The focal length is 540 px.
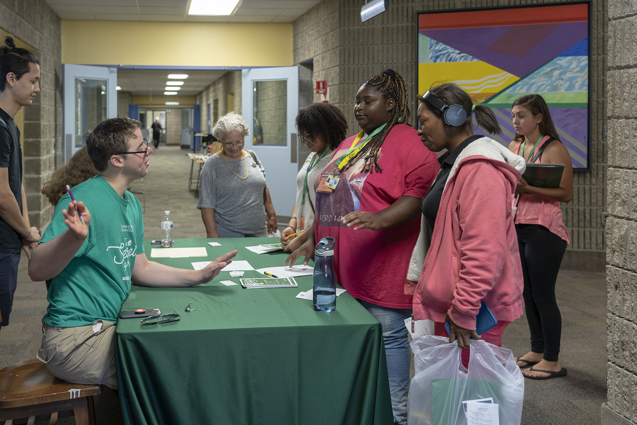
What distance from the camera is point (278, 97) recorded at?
7.68m

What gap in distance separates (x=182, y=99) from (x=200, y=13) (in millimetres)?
21069

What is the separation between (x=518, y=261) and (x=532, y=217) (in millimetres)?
1247

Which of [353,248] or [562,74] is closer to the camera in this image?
[353,248]

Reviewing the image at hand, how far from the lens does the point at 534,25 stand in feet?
17.9

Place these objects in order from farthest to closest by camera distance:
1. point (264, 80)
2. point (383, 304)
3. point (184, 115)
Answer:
point (184, 115) > point (264, 80) > point (383, 304)

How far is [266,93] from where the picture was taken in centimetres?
773

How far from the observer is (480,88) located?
5.68m

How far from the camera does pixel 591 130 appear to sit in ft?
17.5

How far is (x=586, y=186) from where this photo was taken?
5.41 meters

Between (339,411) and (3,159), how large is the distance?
1704mm

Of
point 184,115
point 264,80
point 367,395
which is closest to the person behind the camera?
point 367,395

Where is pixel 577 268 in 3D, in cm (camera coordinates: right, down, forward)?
(265, 57, 554)

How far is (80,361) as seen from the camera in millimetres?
1704

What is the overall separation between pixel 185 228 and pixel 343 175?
5507 millimetres

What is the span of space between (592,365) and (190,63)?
21.7ft

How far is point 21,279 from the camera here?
4977mm

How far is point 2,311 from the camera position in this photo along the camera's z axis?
7.45 feet

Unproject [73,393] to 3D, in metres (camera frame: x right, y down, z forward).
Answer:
(-0.77, 0.57, 1.70)

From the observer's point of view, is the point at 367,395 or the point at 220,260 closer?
the point at 367,395

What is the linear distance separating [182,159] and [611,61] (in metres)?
20.3

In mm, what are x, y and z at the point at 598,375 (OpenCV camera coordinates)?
(1562, 906, 3021)
